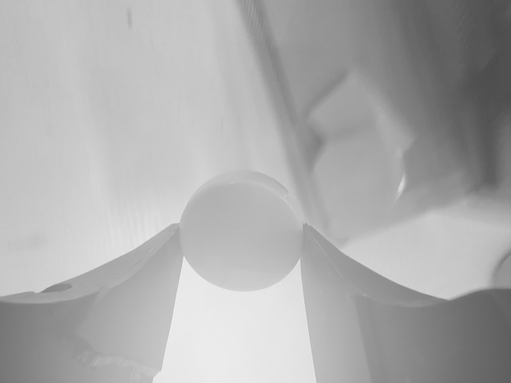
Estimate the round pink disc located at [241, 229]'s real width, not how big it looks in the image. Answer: My estimate is 5.3 centimeters.
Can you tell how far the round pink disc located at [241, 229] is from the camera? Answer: 13.3 centimeters.
